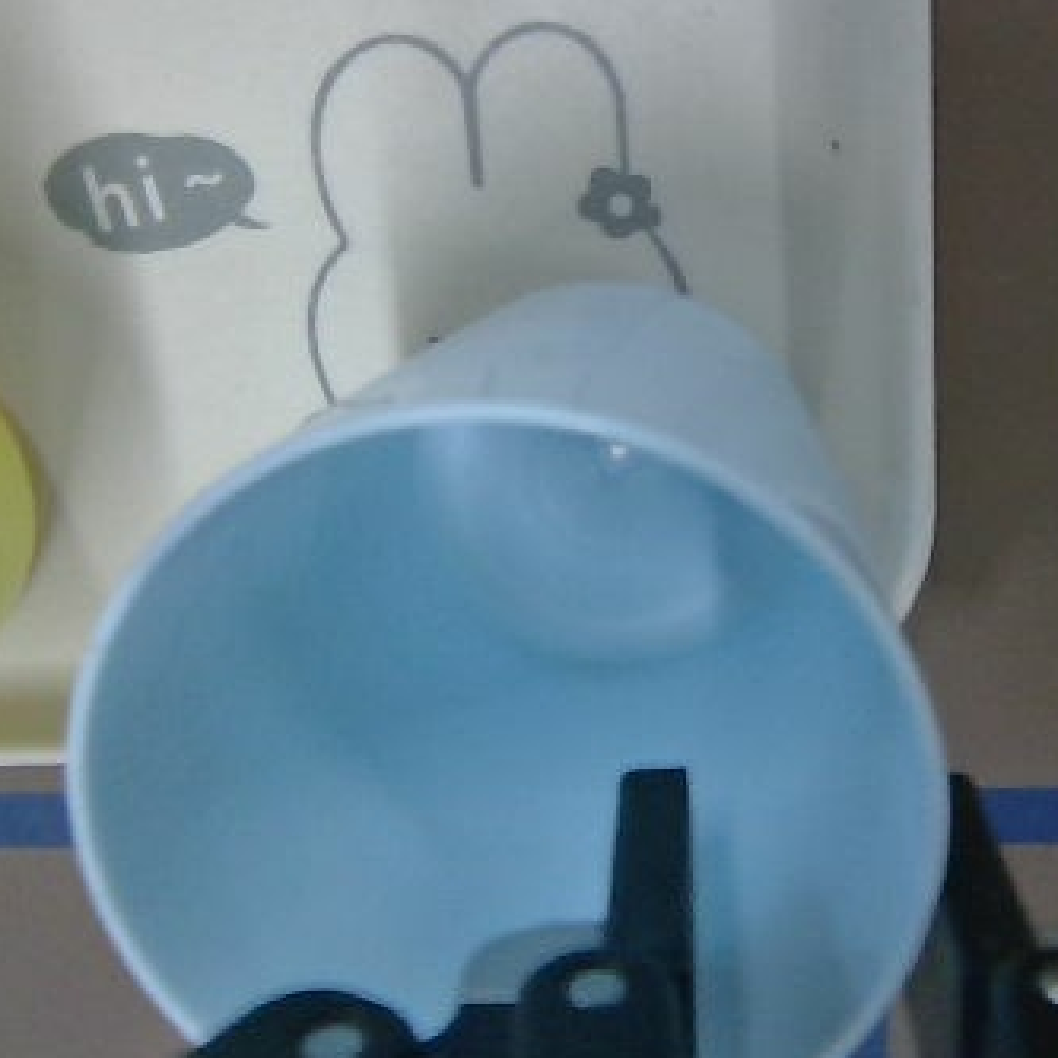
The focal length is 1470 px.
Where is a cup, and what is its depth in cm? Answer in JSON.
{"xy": [503, 678], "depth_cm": 19.6}
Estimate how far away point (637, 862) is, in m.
0.136
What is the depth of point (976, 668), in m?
0.218
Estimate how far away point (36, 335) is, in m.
0.205
